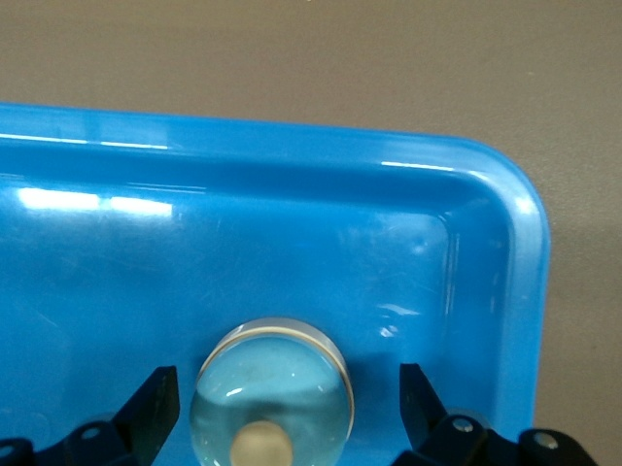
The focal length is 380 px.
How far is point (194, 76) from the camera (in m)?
0.156
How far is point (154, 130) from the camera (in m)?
0.123
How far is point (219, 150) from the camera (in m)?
0.123
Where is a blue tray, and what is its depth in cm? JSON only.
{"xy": [292, 223], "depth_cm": 15.5}
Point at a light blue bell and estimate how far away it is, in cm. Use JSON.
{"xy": [273, 387], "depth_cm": 12.4}
